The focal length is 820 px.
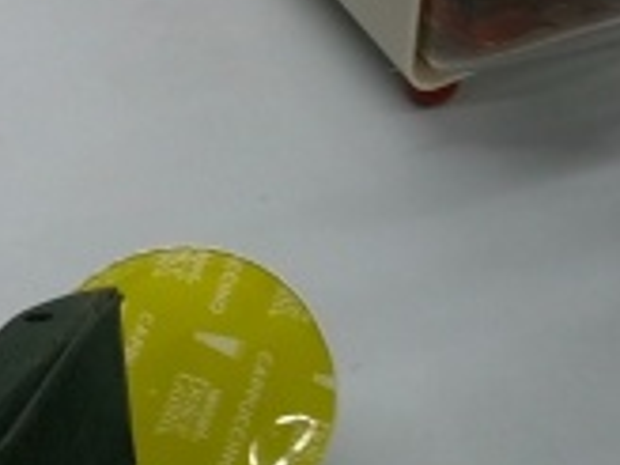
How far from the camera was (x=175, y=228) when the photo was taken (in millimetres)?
217

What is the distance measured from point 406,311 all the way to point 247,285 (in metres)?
0.060

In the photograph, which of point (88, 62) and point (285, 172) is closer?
point (285, 172)

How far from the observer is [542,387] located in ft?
0.595

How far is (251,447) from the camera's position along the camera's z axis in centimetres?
13.7

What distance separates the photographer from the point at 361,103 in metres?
0.253

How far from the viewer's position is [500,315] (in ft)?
0.642

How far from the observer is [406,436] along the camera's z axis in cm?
17.3

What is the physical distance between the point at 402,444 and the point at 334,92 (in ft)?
0.404

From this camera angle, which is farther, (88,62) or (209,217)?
(88,62)

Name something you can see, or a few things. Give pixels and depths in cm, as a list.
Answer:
- coffee capsule (217, 395): 14.0 cm

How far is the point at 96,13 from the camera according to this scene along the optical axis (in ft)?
0.946

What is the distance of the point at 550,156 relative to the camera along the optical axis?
0.774 feet

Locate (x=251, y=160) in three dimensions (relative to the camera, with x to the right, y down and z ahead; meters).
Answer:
(-0.016, -0.020, 0.236)

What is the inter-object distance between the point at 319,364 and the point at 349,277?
63mm

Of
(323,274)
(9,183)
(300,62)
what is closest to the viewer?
(323,274)

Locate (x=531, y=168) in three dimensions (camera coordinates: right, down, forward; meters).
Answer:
(0.064, -0.018, 0.232)

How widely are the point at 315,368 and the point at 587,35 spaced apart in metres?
0.148
